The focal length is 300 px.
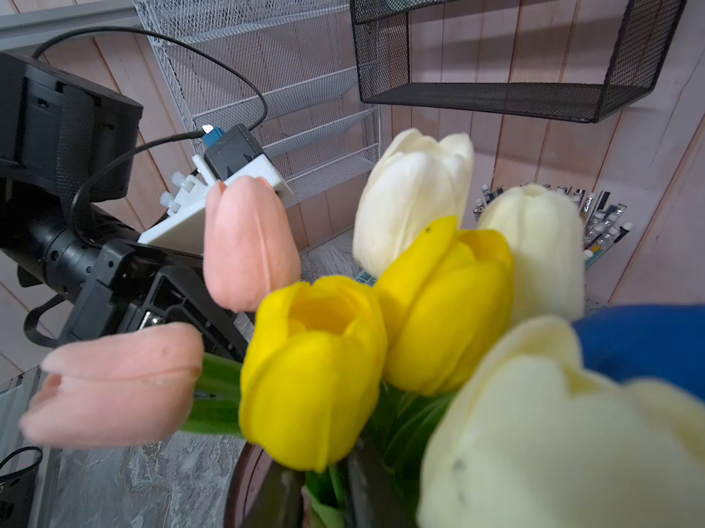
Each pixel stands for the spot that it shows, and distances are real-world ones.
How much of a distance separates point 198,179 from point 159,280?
0.082 meters

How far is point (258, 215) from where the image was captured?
0.312 feet

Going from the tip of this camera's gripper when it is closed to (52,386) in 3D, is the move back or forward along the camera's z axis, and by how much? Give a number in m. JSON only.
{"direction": "back", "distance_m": 0.020}

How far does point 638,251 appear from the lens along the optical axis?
0.420 metres

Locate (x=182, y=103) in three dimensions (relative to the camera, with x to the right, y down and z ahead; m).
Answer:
(-0.279, -0.244, 0.455)

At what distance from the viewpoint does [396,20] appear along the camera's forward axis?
1.594ft

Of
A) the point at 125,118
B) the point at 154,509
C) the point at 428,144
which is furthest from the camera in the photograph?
the point at 154,509

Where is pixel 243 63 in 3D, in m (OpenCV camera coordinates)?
(-0.195, -0.331, 0.504)

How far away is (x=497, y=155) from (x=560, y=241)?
0.510 meters

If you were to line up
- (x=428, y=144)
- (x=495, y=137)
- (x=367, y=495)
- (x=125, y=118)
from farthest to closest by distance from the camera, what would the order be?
1. (x=495, y=137)
2. (x=125, y=118)
3. (x=428, y=144)
4. (x=367, y=495)

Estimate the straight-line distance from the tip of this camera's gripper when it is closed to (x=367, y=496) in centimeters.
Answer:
3.5

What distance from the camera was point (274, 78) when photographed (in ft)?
1.785

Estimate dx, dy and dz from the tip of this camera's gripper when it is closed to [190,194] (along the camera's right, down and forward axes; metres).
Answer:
(-0.092, -0.089, 0.077)

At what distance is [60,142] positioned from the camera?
14.2 cm

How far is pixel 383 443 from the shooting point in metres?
0.085

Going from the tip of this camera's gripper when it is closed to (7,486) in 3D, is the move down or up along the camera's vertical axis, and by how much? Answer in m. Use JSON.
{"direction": "down", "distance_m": 0.200}

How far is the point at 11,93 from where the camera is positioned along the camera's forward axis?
0.438 feet

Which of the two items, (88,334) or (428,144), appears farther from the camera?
(88,334)

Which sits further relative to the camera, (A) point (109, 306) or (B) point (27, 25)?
(B) point (27, 25)

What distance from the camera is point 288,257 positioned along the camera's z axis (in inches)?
3.98

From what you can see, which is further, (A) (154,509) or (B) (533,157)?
(B) (533,157)

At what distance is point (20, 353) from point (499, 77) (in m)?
0.898

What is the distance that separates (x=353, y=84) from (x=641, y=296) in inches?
20.66

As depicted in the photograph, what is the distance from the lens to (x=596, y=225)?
0.941ft

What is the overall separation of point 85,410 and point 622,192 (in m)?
0.549

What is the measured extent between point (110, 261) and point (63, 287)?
0.065 metres

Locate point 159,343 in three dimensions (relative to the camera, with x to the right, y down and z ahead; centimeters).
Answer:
(-6.0, 2.3, 8.6)
